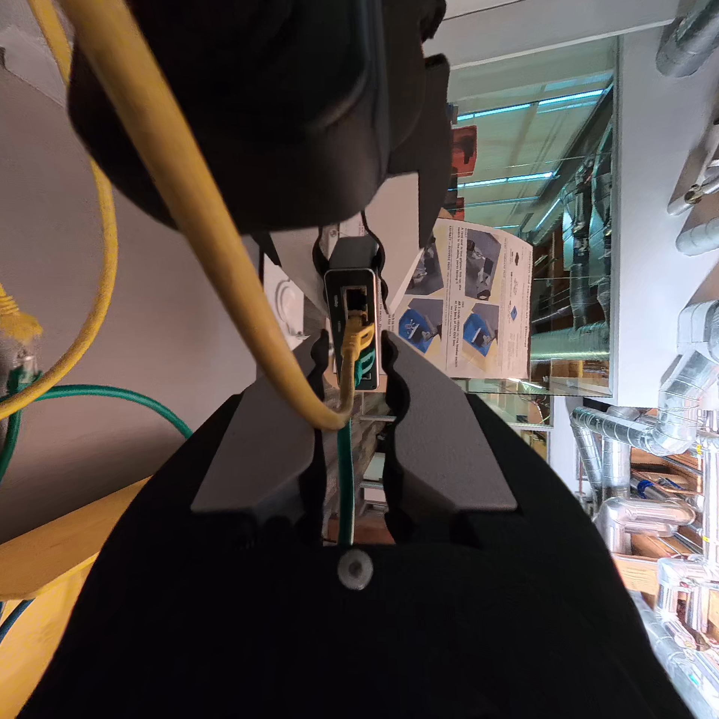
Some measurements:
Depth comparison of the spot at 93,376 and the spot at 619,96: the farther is the spot at 619,96.
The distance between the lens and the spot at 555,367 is 4932mm.
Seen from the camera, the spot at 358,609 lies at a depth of 46mm.
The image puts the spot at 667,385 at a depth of 2194mm.
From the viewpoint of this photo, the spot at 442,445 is 78mm away.
